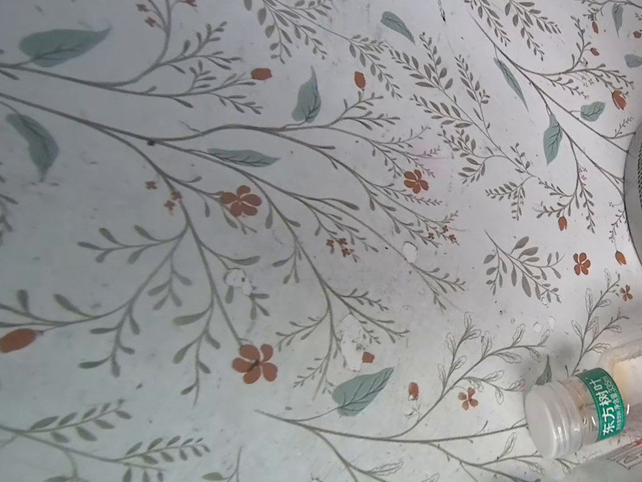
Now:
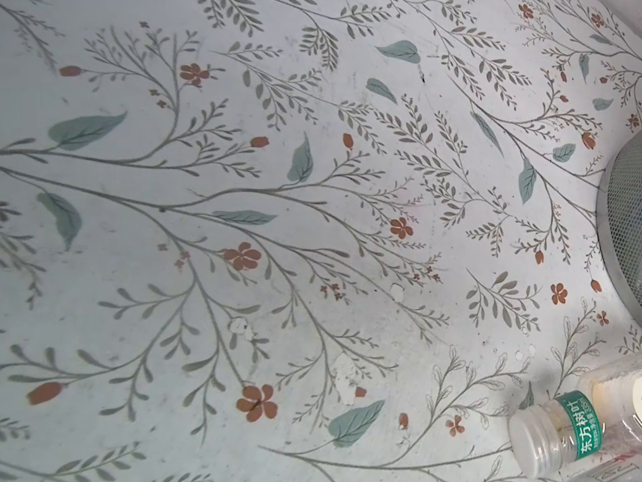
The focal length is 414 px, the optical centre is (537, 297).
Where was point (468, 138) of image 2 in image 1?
[490, 88]
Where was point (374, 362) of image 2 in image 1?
[383, 326]
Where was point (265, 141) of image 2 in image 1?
[268, 74]
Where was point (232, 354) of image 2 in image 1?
[228, 308]
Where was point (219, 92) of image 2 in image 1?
[217, 13]
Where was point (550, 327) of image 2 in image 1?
[571, 299]
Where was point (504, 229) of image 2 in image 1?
[526, 190]
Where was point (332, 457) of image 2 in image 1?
[336, 426]
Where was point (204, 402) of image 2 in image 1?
[196, 360]
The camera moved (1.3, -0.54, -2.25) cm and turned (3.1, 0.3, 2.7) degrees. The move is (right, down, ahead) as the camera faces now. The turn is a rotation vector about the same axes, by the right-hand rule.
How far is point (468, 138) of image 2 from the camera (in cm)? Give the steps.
Match in image 1: (490, 88)
Lens distortion: small, but non-square pixels can throw off triangulation
Depth by eye ≈ 32.3 cm
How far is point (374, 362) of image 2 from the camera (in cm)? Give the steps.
Match in image 1: (383, 326)
Lens distortion: small
Corrected for the turn = (383, 326) rotated by (-3.1, -0.3, -2.7) degrees = (382, 356)
Disparity in x = 382 − 374 = 8 px, too small to triangulate
Depth by eye ≈ 25.2 cm
